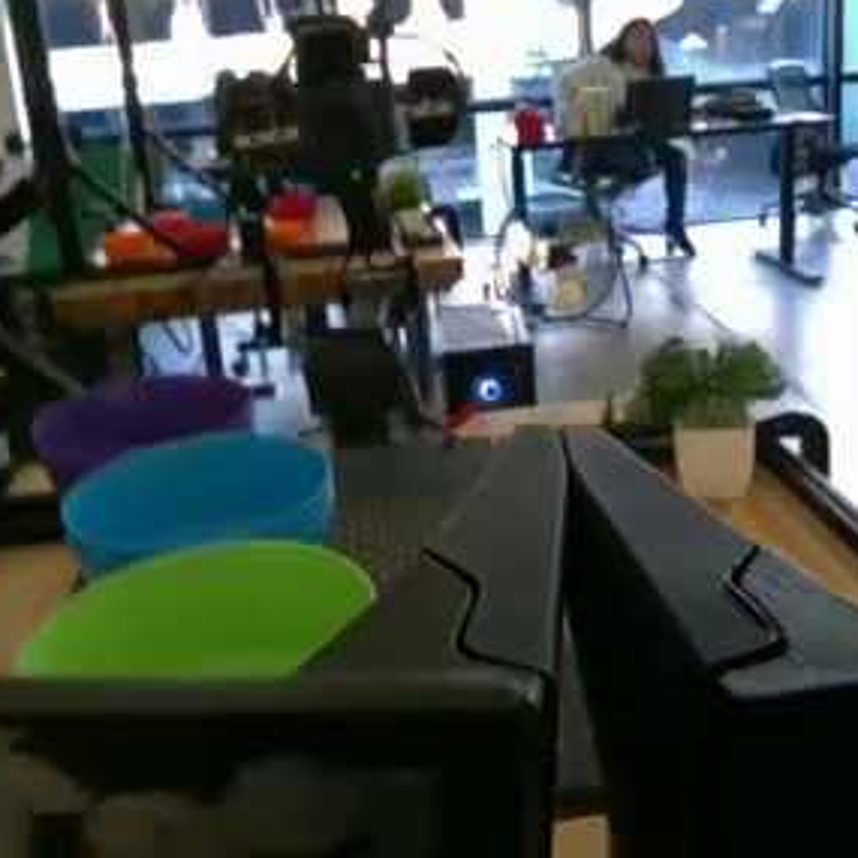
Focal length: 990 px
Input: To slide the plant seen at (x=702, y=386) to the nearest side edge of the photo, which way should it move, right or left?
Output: Right.
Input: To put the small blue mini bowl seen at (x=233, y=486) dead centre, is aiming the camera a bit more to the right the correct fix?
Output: No.
